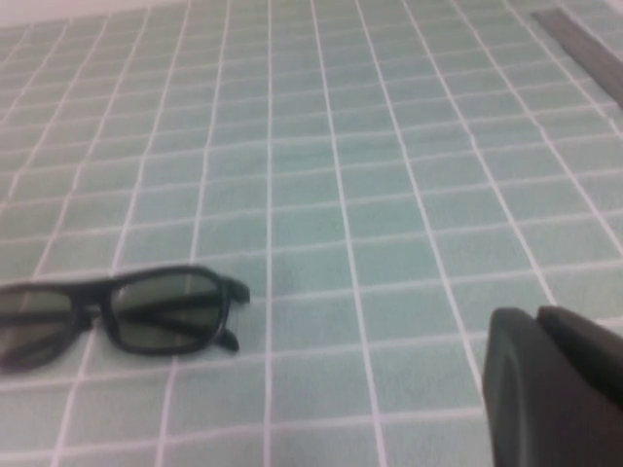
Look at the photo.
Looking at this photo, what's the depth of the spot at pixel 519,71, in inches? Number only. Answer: 19.6
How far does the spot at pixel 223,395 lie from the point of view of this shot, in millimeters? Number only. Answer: 279
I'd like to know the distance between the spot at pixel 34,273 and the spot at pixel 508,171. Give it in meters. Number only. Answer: 0.312
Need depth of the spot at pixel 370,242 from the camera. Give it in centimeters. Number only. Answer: 35.6
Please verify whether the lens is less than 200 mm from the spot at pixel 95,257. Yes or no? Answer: No.
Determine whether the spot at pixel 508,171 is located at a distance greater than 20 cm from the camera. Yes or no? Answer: Yes.
